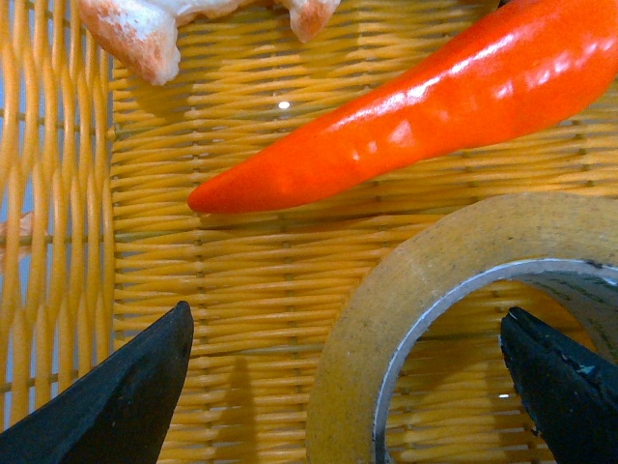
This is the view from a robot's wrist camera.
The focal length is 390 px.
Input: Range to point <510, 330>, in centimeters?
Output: 9.8 centimeters.
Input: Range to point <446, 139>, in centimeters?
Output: 11.5 centimeters.
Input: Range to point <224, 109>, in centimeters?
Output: 14.9 centimeters.
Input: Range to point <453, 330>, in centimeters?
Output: 12.8 centimeters.
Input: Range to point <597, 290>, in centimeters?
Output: 9.2 centimeters.
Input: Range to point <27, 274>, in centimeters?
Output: 12.0 centimeters.
